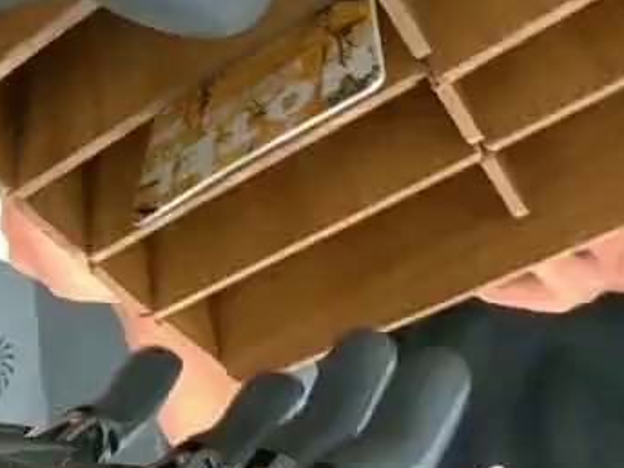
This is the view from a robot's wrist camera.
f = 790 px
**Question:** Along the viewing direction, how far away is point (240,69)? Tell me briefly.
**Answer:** Looks like 6.2 in.

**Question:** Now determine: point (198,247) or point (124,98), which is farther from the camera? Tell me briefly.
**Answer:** Point (198,247), I'd say.

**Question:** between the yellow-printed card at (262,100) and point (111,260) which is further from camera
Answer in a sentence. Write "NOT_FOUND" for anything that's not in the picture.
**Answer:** I think point (111,260).

